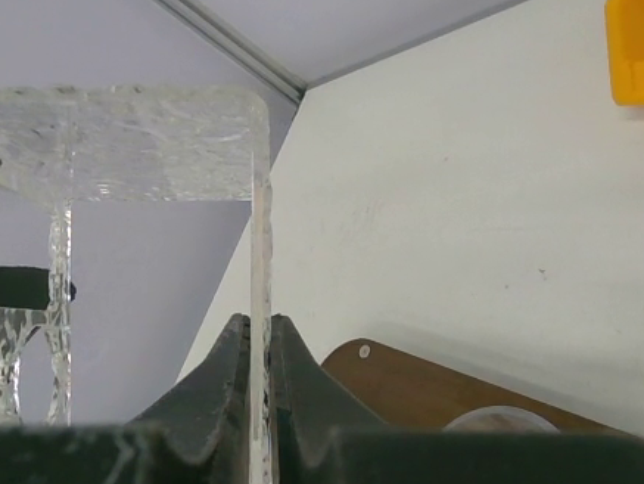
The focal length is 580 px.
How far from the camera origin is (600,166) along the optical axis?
0.43 m

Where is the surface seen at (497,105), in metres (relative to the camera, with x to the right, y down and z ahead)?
(0.159, -0.124, 0.544)

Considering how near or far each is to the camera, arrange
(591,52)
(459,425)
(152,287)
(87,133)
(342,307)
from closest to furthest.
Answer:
(87,133) < (459,425) < (591,52) < (342,307) < (152,287)

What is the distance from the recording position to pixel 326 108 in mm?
812

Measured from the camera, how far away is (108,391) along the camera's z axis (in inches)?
30.75

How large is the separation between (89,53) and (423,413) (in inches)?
25.91

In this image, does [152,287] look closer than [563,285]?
No

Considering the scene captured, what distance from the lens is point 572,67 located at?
0.50 meters

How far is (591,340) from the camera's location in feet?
1.21

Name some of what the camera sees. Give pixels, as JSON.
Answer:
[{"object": "clear textured acrylic holder", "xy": [89, 140]}]

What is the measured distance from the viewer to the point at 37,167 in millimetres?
157

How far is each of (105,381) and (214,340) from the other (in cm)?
18.3

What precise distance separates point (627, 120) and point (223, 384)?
0.42 metres

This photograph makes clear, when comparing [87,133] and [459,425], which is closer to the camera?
[87,133]

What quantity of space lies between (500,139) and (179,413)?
19.12 inches

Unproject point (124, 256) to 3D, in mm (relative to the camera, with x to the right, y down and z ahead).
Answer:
(-283, 20, 798)

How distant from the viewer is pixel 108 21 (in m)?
0.79

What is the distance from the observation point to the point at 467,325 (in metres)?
0.45
